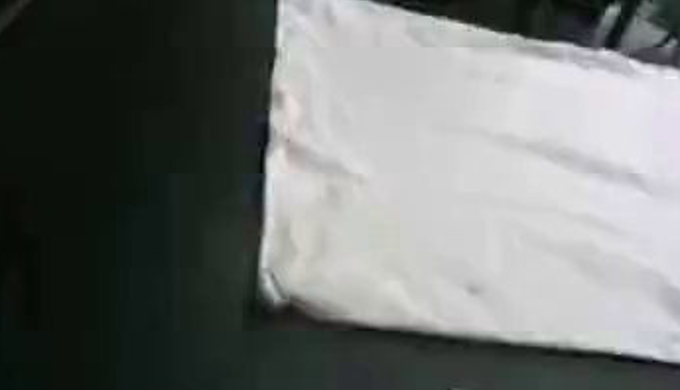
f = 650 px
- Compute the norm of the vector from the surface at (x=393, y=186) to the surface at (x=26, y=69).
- Around 28.4 cm
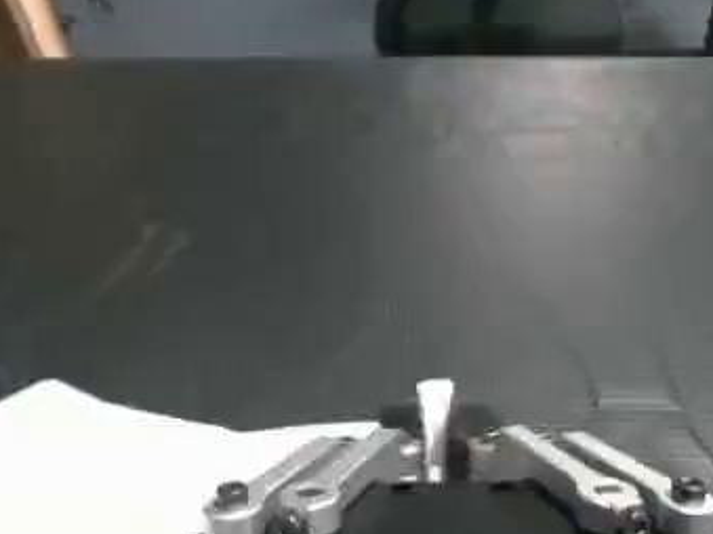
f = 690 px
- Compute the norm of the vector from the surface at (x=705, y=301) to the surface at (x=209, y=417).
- Around 18.8 cm
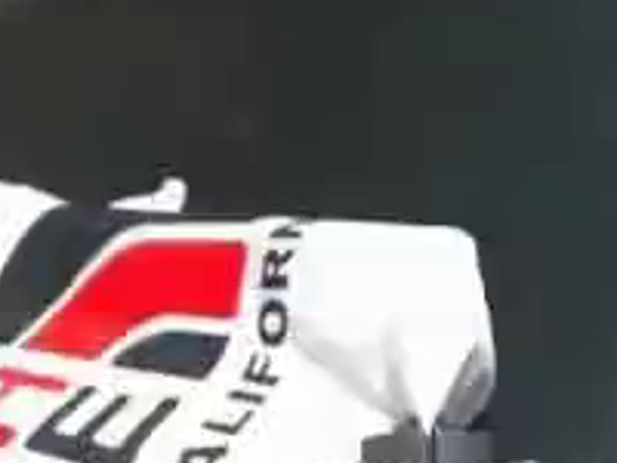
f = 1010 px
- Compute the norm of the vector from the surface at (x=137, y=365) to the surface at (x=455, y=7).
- Around 21.5 cm
